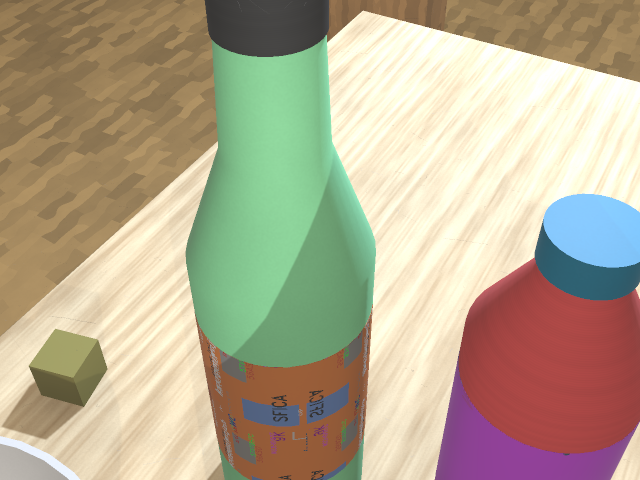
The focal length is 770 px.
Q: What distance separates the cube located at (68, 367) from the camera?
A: 35.1 centimeters
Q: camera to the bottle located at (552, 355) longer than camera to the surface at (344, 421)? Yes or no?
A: No
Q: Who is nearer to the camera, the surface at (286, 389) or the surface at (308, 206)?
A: The surface at (308, 206)
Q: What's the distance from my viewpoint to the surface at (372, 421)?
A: 35.6 centimeters
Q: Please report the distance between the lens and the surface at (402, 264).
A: 43.0 centimeters
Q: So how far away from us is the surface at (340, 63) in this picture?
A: 58.6 centimeters
